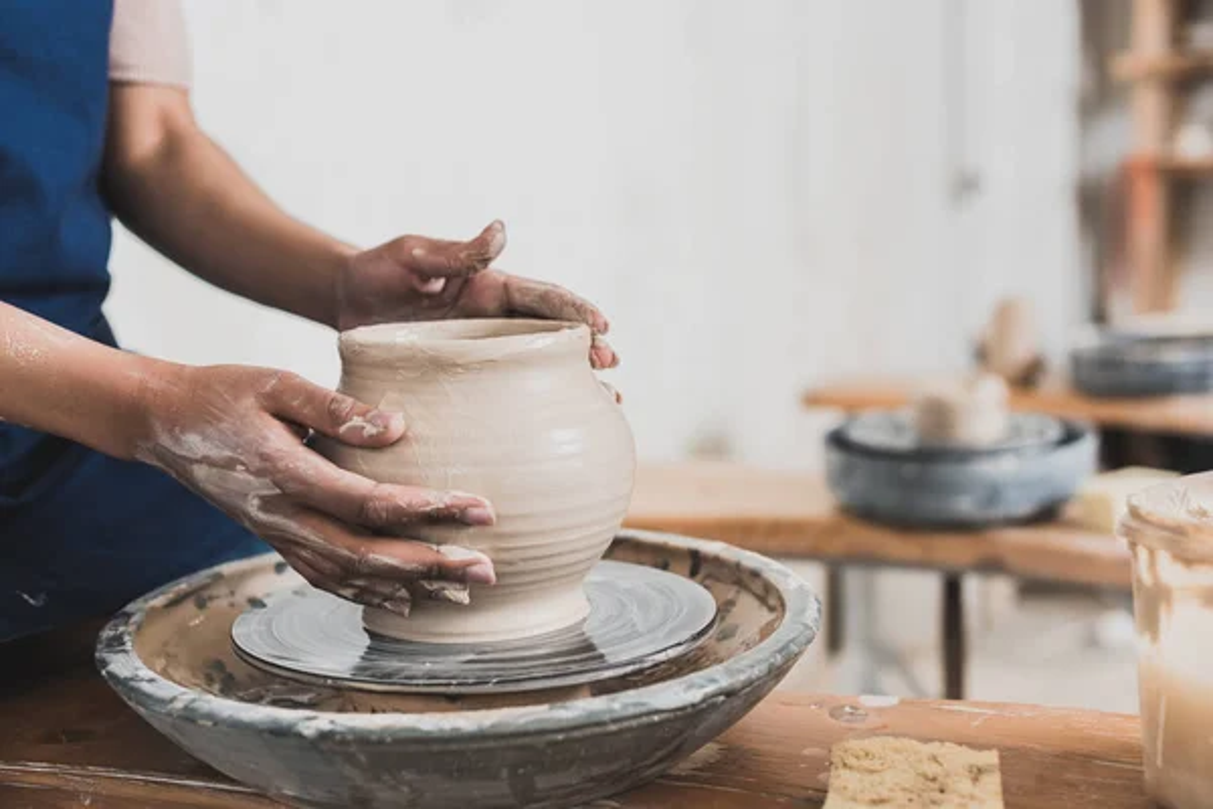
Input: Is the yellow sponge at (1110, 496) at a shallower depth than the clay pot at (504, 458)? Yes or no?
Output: no
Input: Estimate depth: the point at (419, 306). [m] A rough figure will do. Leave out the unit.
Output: 1.5
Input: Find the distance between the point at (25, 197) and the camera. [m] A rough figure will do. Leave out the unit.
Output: 1.5
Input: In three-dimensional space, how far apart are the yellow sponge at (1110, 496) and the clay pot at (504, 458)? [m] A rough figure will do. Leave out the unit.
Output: 0.9
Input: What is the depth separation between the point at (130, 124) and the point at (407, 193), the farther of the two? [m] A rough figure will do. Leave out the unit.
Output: 0.8
